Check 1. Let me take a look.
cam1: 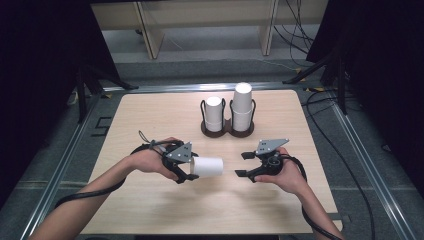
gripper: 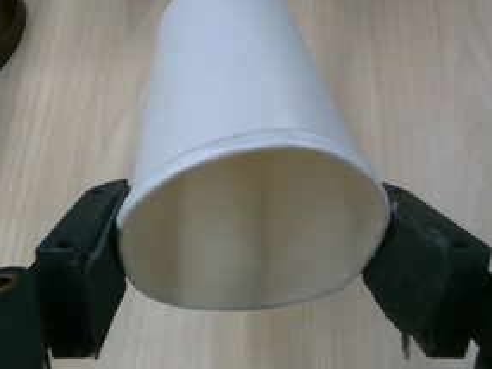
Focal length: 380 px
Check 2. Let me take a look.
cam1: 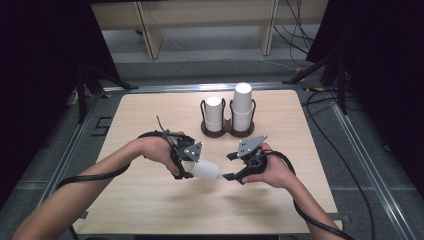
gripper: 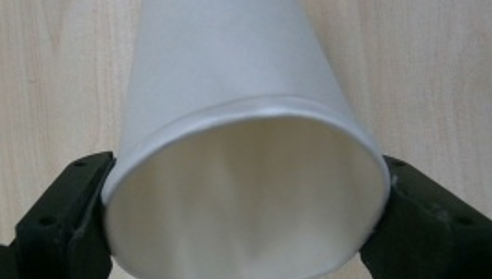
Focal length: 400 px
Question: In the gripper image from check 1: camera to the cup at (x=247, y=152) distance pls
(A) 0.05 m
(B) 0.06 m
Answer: B

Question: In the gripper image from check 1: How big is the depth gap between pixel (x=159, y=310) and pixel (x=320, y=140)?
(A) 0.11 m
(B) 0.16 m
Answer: A

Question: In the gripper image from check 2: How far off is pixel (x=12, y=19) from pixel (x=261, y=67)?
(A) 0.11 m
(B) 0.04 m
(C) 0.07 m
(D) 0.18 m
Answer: D

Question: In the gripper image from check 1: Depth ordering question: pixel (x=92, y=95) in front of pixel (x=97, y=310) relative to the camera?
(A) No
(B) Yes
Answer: A

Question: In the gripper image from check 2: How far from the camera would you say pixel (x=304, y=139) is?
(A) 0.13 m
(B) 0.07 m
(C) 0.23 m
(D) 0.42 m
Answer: B

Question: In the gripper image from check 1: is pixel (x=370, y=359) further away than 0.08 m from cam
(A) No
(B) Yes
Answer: B

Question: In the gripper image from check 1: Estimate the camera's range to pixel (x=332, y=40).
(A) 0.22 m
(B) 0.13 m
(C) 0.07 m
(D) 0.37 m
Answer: A

